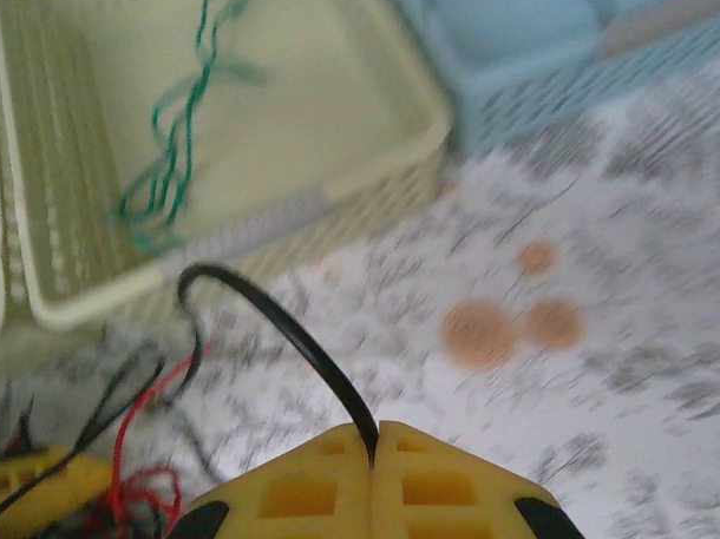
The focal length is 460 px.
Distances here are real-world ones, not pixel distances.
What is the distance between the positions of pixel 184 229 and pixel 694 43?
0.314 meters

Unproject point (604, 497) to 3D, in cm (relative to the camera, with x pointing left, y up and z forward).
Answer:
(-11.7, -10.9, 21.5)

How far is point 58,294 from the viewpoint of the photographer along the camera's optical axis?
22.3 cm

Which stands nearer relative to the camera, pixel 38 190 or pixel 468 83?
pixel 468 83

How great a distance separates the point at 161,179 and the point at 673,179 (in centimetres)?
32.1

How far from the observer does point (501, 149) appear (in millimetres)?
282

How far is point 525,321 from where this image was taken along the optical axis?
248 millimetres

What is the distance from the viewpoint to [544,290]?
251 millimetres

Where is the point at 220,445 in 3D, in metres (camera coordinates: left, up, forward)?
(0.079, -0.099, 0.258)

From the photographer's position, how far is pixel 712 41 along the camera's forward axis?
249mm

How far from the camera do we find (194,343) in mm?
281

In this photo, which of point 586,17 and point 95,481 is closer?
point 95,481

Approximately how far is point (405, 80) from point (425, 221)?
88mm

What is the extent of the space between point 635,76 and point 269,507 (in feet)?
0.947

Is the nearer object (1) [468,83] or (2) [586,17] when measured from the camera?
(1) [468,83]

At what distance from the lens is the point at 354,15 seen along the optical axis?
312 millimetres

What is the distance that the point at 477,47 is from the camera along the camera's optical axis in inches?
12.03
